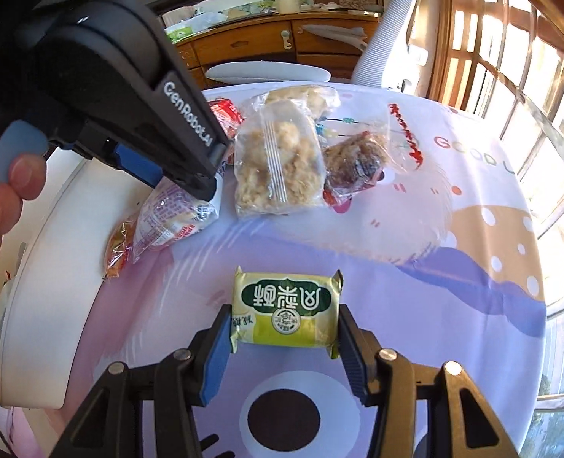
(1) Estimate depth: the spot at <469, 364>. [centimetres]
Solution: Approximately 8.8 centimetres.
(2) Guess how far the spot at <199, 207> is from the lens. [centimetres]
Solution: Somewhere near 14.2 centimetres.
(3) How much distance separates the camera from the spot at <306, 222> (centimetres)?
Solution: The spot at <306, 222> sits about 16.2 centimetres away.
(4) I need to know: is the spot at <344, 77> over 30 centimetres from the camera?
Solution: Yes
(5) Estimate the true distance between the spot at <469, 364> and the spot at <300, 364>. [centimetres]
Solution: 10.6 centimetres or so.
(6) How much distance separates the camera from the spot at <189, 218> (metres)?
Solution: Around 0.142 metres.
